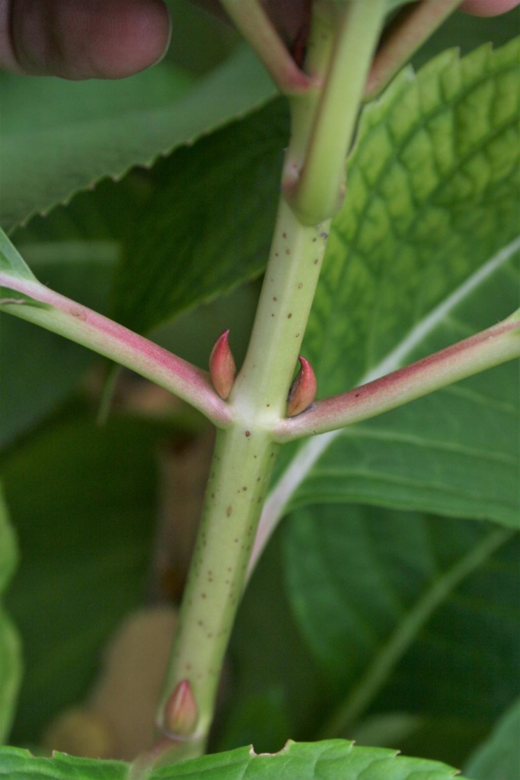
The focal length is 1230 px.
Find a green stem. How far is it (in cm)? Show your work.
Position in the image: (218, 569)
Endpoints: (195, 753), (248, 428)
Apparent size = √((248 - 195)² + (753 - 428)²) = 329 px
True size ≈ 4.3 cm
Distance from the camera = focal length · true size / apparent size = 1230 · 4.3 / 329 = 16.1 cm
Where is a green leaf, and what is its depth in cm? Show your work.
Position in the image: (202, 221)
Endpoints: (129, 325), (284, 104)
Apparent size = √((284 - 129)² + (325 - 104)²) = 270 px
True size ≈ 4.4 cm
Distance from the camera = focal length · true size / apparent size = 1230 · 4.4 / 270 = 20.0 cm
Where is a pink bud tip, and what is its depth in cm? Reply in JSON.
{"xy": [222, 365], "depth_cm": 14.7}
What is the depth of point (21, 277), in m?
0.15
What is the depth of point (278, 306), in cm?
14.5
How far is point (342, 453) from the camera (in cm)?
19.9
